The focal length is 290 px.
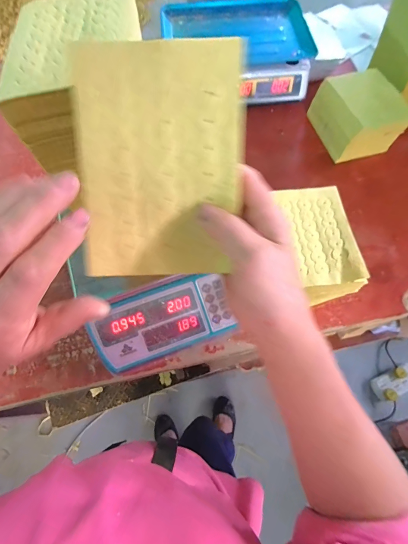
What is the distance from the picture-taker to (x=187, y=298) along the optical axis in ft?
1.443

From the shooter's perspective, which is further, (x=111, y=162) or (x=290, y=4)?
(x=290, y=4)

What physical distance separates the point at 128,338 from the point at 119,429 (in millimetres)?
983

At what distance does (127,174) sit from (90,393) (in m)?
0.906

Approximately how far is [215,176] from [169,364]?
33.9 cm

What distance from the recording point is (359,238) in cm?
55.5

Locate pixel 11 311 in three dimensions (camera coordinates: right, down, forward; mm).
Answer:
(-109, 22, 162)

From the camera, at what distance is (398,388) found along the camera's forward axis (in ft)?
3.989

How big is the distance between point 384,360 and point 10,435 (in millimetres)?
1595

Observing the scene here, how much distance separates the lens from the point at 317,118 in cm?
64.1

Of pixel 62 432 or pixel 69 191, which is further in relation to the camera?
pixel 62 432

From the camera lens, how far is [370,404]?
1222 millimetres

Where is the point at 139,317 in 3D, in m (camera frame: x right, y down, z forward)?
(-0.096, 0.069, 0.428)

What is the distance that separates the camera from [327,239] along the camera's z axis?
0.418 m

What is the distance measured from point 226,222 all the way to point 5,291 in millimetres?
142

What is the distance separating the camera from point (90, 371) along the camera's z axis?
18.18 inches

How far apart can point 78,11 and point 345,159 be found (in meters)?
0.537

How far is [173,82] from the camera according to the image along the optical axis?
0.202 meters

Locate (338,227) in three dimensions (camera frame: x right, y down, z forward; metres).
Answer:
(0.200, -0.066, 0.425)

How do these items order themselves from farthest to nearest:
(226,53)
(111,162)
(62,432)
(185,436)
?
1. (62,432)
2. (185,436)
3. (111,162)
4. (226,53)

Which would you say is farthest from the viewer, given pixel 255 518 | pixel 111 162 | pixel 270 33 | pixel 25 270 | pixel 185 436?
pixel 185 436

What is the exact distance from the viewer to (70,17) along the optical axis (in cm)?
28.5

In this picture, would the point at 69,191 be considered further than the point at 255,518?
No
